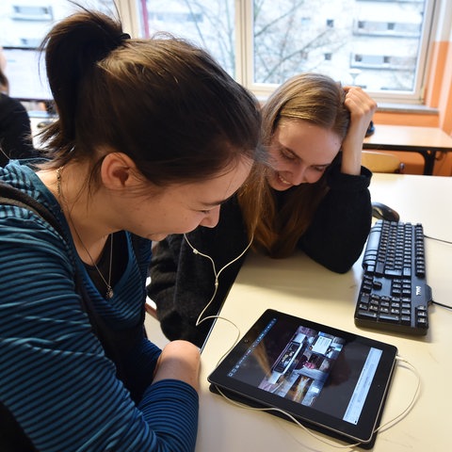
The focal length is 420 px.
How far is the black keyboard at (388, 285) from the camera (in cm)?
97.5
